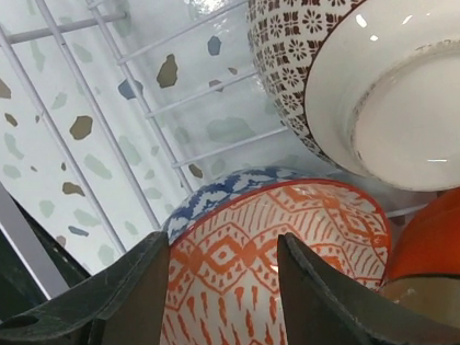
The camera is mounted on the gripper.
For the brown-patterned bowl seen at <407, 38> to get to the blue-patterned bowl seen at <228, 187>, it must be dragged across the image to the left.
Along the camera's depth axis, the brown-patterned bowl seen at <407, 38> relative to the blue-patterned bowl seen at <228, 187> is closer.
Considering only the image's vertical axis, the way the brown-patterned bowl seen at <407, 38> lies from the blue-patterned bowl seen at <228, 187> is up.
